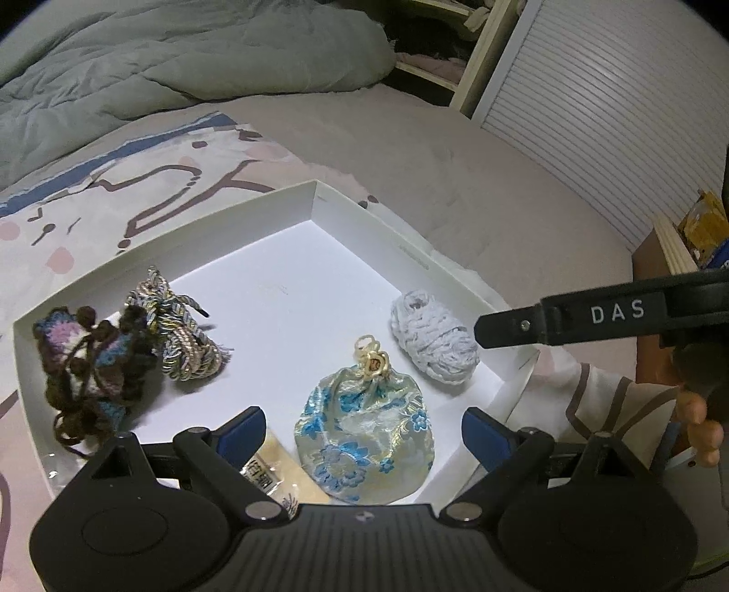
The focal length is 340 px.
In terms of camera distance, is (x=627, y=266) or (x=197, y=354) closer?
(x=197, y=354)

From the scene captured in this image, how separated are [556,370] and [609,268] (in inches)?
18.18

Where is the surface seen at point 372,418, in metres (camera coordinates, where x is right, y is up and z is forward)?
(0.006, -0.054, 0.209)

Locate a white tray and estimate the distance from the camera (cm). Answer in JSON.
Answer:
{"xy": [314, 201], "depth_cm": 33.6}

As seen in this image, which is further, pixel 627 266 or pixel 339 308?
pixel 627 266

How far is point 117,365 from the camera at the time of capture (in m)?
0.157

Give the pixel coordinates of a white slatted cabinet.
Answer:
(615, 91)

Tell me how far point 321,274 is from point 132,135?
0.471 m

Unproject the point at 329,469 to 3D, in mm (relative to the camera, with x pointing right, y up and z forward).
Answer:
(-19, -77, 180)

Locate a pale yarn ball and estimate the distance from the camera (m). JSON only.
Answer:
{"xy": [433, 342], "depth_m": 0.242}

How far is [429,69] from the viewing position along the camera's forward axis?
2.792 ft

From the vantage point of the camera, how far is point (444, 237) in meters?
0.437

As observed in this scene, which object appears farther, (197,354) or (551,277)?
(551,277)

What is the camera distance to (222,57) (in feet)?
1.675

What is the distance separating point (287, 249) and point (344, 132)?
0.404 metres

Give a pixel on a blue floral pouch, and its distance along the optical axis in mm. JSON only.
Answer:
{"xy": [365, 437], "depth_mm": 193}

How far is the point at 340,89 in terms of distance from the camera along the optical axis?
0.747 meters

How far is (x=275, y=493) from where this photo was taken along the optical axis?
0.535ft

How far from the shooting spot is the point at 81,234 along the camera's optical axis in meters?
0.257

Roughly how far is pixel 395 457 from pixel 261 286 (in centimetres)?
17.8

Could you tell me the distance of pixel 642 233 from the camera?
68.6 centimetres

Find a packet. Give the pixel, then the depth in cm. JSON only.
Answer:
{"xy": [273, 474], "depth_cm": 16.9}
